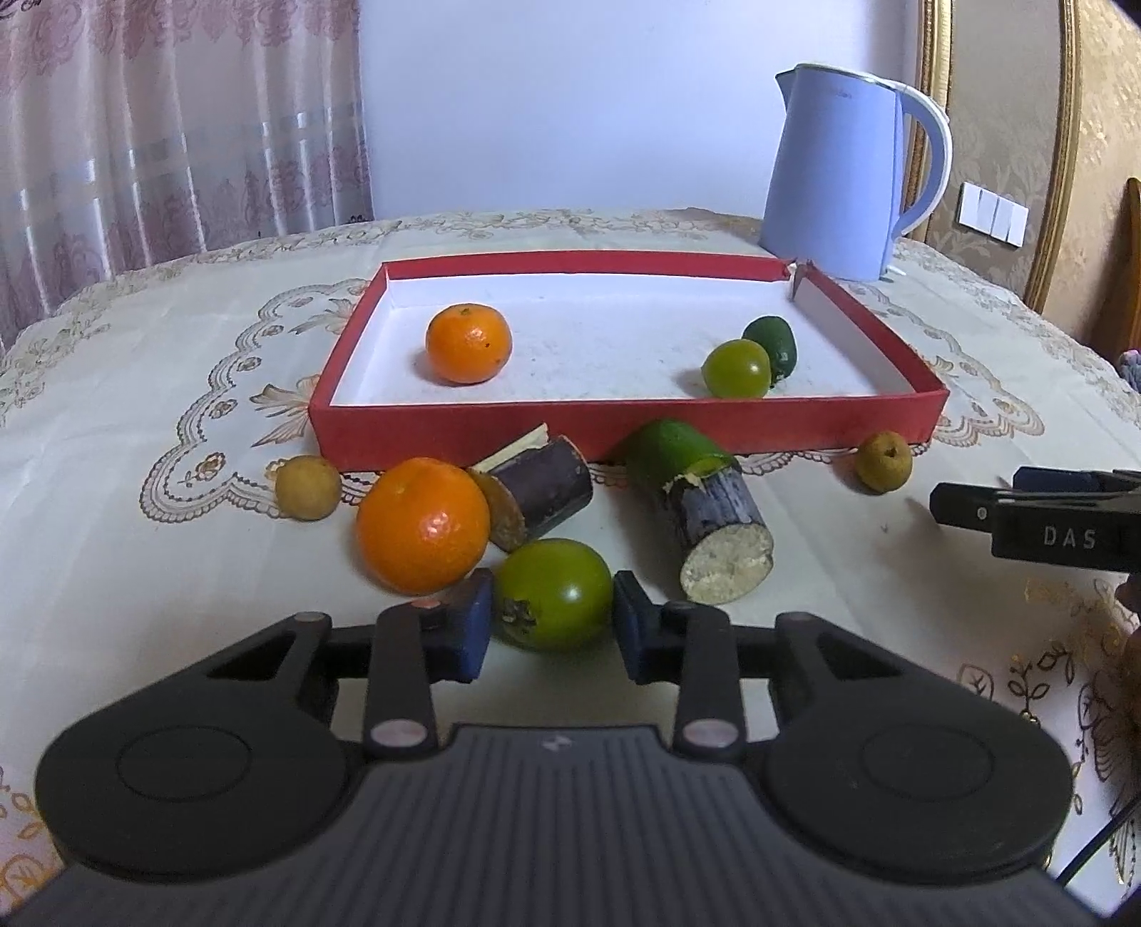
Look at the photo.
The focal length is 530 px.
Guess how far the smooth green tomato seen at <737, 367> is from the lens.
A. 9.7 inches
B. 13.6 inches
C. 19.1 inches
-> A. 9.7 inches
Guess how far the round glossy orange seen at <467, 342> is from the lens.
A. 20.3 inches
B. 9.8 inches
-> B. 9.8 inches
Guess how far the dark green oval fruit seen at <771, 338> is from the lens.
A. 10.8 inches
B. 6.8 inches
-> A. 10.8 inches
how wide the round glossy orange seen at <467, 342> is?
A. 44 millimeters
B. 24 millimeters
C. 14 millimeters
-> A. 44 millimeters
